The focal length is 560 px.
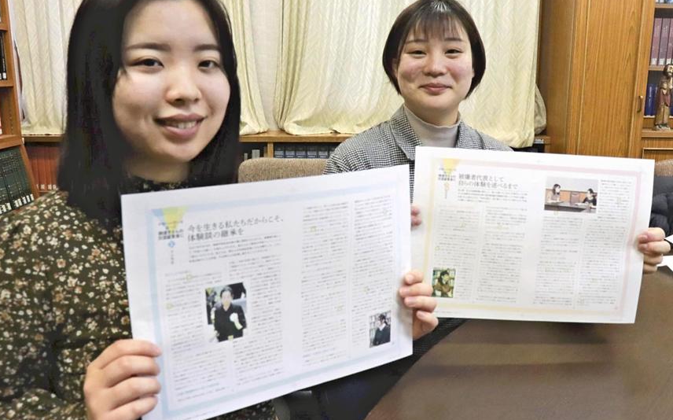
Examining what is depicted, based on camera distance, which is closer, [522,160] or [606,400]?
[606,400]

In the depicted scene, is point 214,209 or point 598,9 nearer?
point 214,209

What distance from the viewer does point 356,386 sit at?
1185 millimetres

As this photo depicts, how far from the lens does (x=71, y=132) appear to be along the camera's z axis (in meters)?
0.82

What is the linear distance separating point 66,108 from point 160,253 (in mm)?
304

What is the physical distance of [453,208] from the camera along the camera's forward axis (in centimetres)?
100

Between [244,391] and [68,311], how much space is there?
0.26m

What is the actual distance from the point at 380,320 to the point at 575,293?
397mm

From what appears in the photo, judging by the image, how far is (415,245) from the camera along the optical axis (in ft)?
3.28

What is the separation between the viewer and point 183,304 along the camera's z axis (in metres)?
0.70

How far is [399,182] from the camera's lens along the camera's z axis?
87 centimetres

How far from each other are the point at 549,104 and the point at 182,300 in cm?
331

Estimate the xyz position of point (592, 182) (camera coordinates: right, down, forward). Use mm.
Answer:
(458, -49, 1001)

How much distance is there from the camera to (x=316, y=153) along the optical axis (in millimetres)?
3453

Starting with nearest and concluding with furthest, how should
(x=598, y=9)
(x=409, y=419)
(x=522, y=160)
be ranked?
(x=409, y=419), (x=522, y=160), (x=598, y=9)

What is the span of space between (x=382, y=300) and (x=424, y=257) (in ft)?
0.55

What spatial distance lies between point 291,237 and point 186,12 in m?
0.35

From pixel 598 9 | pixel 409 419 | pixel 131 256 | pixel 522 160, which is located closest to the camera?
pixel 131 256

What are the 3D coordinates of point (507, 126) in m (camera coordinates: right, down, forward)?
(1.07, -0.52, 3.50)

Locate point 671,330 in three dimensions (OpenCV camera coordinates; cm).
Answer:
(64, 23, 107)

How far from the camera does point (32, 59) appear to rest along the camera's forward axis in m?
3.47

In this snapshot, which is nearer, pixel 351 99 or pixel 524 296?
pixel 524 296

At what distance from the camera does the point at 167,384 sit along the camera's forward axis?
2.29 feet
